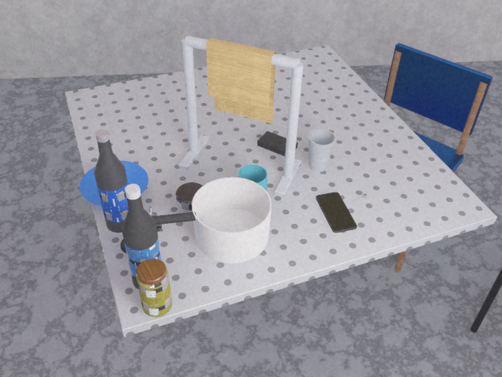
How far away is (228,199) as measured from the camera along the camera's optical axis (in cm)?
148.7

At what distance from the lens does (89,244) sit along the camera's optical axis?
8.507 feet

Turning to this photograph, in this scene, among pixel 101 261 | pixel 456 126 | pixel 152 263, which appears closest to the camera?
pixel 152 263

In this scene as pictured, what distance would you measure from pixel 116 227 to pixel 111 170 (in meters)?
0.19

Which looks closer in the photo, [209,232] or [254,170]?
[209,232]

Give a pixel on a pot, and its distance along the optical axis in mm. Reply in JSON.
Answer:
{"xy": [228, 215], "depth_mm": 1492}

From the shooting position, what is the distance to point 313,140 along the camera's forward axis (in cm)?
162.4

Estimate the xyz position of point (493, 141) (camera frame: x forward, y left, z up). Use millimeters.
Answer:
(3238, -1442, 277)

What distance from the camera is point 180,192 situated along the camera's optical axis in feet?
4.95

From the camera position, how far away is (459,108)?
230.4cm

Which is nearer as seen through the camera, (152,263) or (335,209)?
(152,263)

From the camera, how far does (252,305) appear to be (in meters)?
2.36

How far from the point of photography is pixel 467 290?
7.999 feet

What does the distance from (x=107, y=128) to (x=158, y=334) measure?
92.6cm

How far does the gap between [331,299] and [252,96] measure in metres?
1.24

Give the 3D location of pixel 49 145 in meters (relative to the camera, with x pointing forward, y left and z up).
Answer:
(3.134, 1.157, 0.246)

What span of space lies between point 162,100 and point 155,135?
20.2 cm

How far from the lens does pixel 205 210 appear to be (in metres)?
1.47
